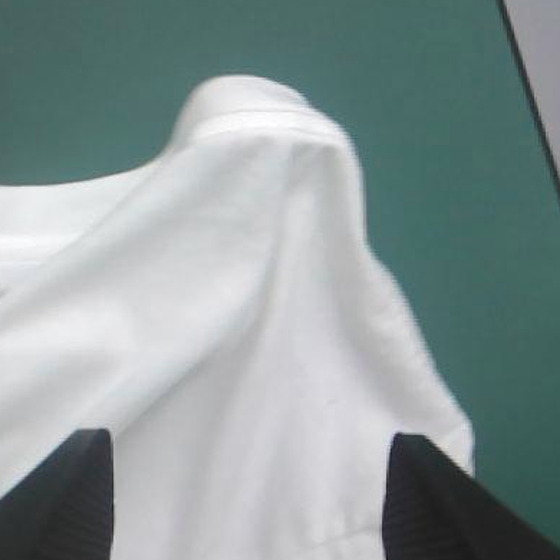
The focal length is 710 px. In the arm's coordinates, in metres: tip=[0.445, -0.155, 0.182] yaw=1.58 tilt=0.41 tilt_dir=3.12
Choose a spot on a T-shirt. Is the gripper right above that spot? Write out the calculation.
T-shirt: pixel (216, 272)
Where the gripper would land: (238, 409)
Error right in the picture ≈ -0.009 m
Error up in the picture ≈ 0.044 m
Picture right, in the arm's axes = (cos(yaw), sin(yaw)) = (cos(1.58), sin(1.58)) = (-0.009, 1.000)
Picture up, in the arm's axes = (-sin(yaw), cos(yaw)) = (-1.000, -0.009)
Move = error right * picture right + error up * picture up = -0.009 * (-0.009, 1.000) + 0.044 * (-1.000, -0.009) = (-0.044, -0.009) m
Target = tip + move = (0.445, -0.155) + (-0.044, -0.009) = (0.401, -0.164) m
Distance to move = sqrt((-0.044)^2 + (-0.009)^2) = 0.045 m
Lined up (within 0.02 m)? 0.045 >= 0.02, so no
